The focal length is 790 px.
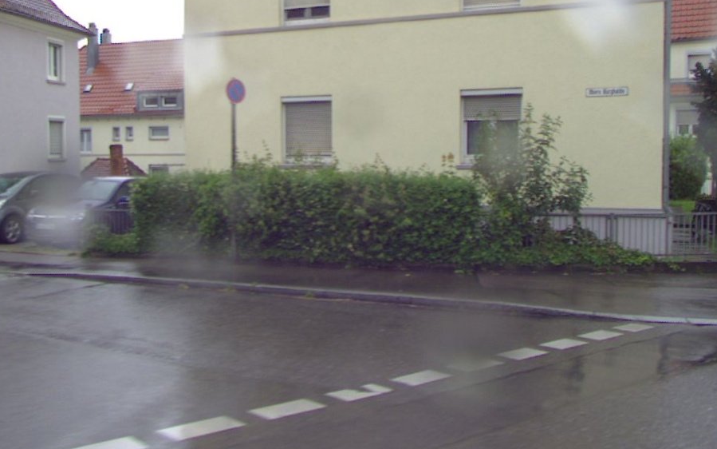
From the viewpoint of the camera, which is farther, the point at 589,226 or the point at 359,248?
the point at 589,226

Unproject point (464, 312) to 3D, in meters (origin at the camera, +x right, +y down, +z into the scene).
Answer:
(1.20, 0.97, 9.38)

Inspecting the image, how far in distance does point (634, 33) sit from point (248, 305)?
8747 mm

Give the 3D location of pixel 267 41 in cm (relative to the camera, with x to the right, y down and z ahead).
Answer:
(-194, -373, 1649)

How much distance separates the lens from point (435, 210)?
40.1 feet

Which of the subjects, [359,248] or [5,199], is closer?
[359,248]

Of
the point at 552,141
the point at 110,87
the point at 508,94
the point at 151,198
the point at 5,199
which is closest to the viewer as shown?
the point at 552,141

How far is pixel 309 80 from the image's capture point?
16.2m

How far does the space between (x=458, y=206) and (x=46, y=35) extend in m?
20.3

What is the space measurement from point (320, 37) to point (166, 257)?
5.52 m

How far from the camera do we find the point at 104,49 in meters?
49.6

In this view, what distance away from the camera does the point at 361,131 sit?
630 inches

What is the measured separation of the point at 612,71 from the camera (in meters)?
14.4

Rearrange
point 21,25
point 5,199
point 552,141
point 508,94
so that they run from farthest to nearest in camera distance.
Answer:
point 21,25 → point 5,199 → point 508,94 → point 552,141

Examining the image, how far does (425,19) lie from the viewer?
15.4 meters

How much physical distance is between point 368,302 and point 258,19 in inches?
338

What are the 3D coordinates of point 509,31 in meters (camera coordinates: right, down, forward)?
(2.76, -3.44, 14.91)

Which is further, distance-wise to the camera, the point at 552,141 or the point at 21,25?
the point at 21,25

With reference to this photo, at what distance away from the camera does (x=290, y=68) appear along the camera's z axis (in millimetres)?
16354

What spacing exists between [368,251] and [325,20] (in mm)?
5658

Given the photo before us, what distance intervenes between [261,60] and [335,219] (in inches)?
213

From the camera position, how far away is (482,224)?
40.4ft

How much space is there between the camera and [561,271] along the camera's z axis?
12083mm
